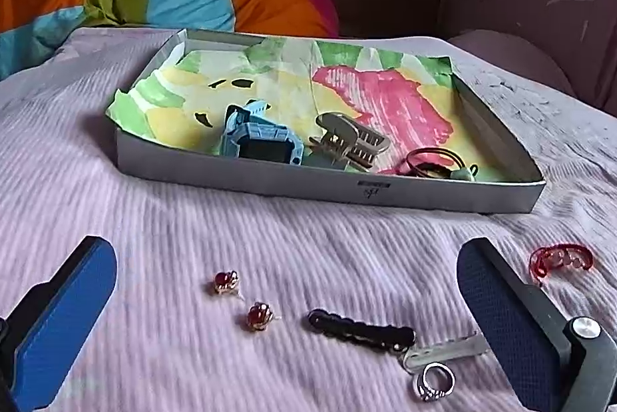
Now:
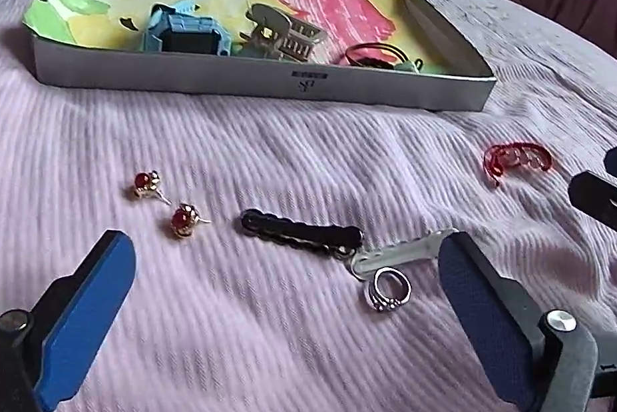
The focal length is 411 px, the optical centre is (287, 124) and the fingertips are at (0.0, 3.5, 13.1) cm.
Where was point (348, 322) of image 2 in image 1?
[397, 410]
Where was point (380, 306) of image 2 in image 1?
[426, 396]
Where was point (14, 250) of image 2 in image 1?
[104, 333]
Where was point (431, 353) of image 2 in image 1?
out of view
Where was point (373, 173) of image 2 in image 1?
[428, 278]
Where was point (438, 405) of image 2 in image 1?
out of view
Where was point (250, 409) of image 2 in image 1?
out of view
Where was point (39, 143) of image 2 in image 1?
[124, 236]
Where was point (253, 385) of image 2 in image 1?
out of view
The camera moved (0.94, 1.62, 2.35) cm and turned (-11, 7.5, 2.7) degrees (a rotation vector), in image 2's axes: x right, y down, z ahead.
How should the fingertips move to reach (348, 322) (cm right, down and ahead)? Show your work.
Match in image 1: (397, 410)
Lens distortion: too large to triangulate
Estimated depth ≈ 15.3 cm
Right of the camera ≈ 2.5 cm
Down from the camera ≈ 8.1 cm
From the fingertips = (right, down, depth) − fingertips = (2.5, 8.1, 15.3) − (0.0, 3.5, 13.1) = (2.5, 4.6, 2.2) cm
Between the fingers? no
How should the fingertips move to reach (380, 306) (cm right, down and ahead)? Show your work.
Match in image 1: (426, 396)
Lens distortion: too large to triangulate
Estimated depth ≈ 16.3 cm
Right of the camera ≈ 4.0 cm
Down from the camera ≈ 7.9 cm
From the fingertips = (right, down, depth) − fingertips = (4.0, 7.9, 16.3) − (0.0, 3.5, 13.1) = (4.0, 4.4, 3.2) cm
Between the fingers? no
